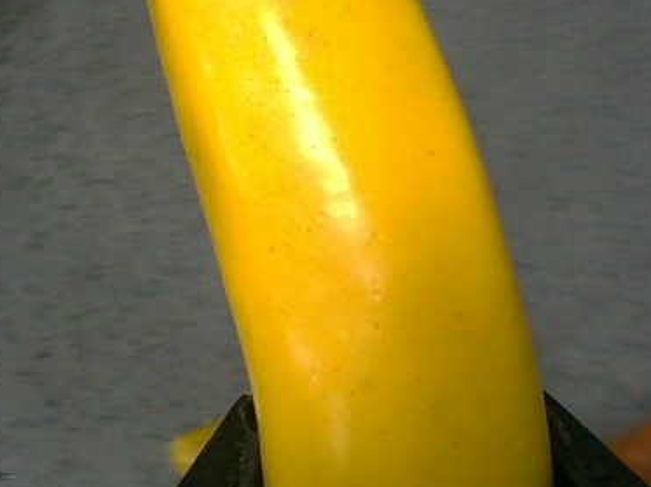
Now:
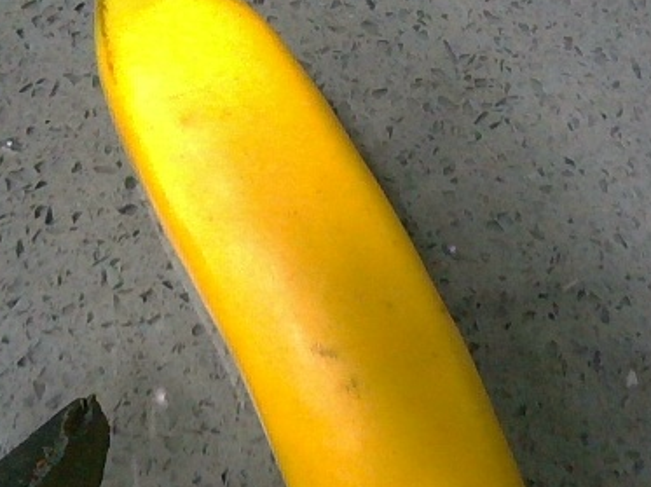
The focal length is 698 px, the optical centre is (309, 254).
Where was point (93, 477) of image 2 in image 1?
on the gripper
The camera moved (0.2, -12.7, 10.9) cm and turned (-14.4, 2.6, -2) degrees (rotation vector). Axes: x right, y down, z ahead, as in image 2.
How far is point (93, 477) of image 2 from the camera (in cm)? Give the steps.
Same point in image 1: it moves with the camera, so can't triangulate
Depth ≈ 9.7 cm
